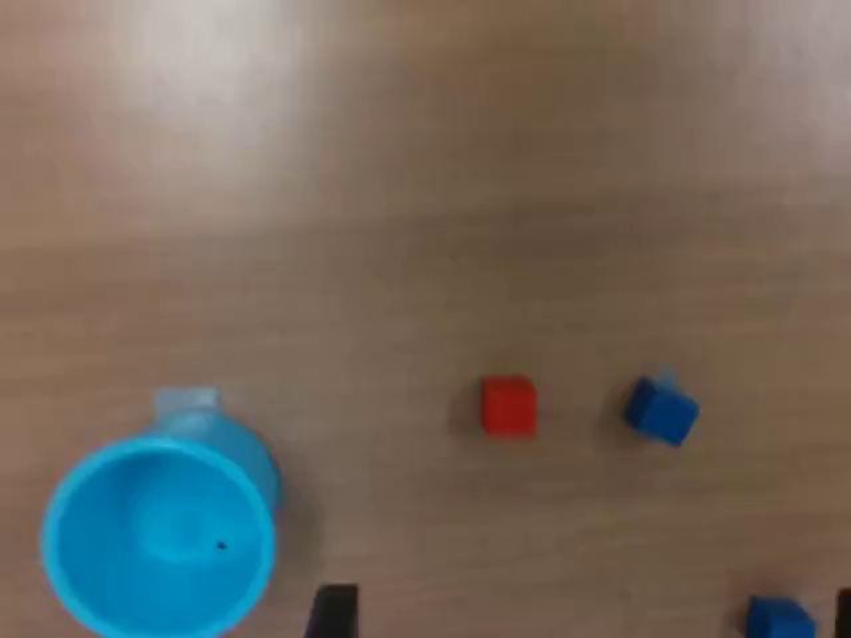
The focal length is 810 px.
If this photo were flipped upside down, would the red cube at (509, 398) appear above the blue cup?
no
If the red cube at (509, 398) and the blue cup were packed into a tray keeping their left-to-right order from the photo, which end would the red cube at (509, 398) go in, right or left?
right
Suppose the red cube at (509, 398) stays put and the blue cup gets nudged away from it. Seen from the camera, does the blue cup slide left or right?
left
